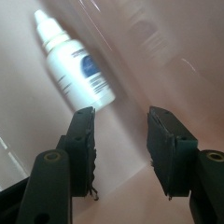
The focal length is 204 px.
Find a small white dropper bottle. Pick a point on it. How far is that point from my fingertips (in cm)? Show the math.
Where the fingertips would meet: at (120, 123), depth ~ 11.2 cm
Small white dropper bottle: at (75, 70), depth ~ 15.4 cm
Forward = object depth - fingertip depth = 15.4 - 11.2 = 4.2 cm
Right of the fingertips ~ -3.1 cm
Down from the fingertips ~ -3.8 cm
Distance = sqrt(forward**2 + right**2 + down**2) = sqrt(4.2**2 + (-3.1)**2 + (-3.8)**2) = 6.5 cm
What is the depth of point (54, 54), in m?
0.157
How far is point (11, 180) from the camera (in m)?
0.163
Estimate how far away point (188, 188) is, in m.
0.078
